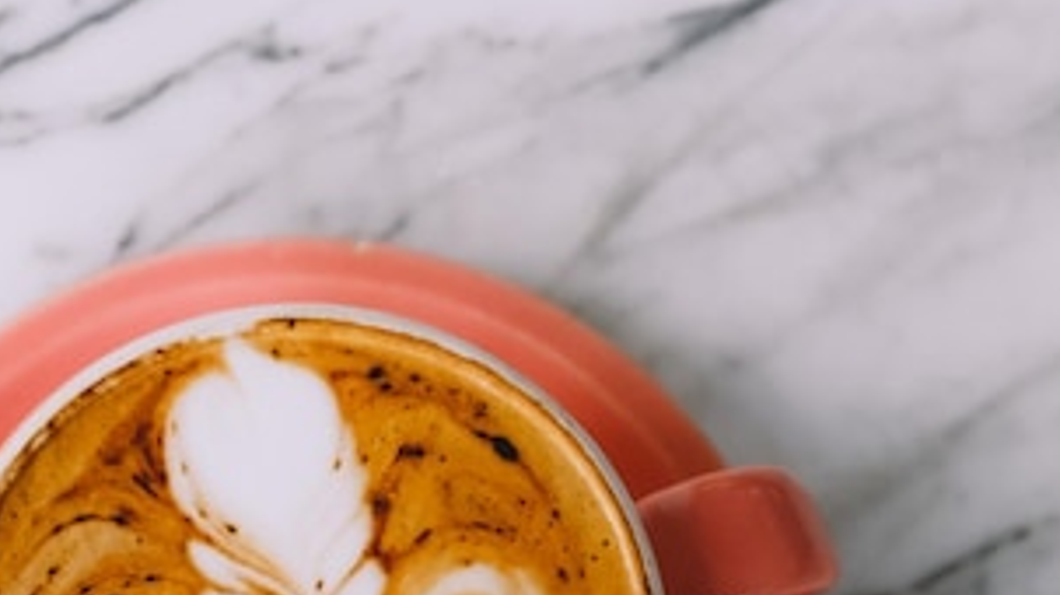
Seen from the camera, the cup handle lies at a depth of 43.8 centimeters.
The spot at pixel [995, 99] lies at roughly 50.4 centimeters from the camera.
Seen from the camera, the spot at pixel [320, 369] lies at a depth of 44.3 centimeters.
The Euclidean distance from the spot at pixel [320, 369] to the cup handle near [736, 554] measures 6.2 centimeters.
Relative to the camera, the spot at pixel [1023, 285] sits at a depth of 50.0 centimeters.
The estimated depth of the spot at pixel [390, 138] from the camera is 50.2 centimeters.
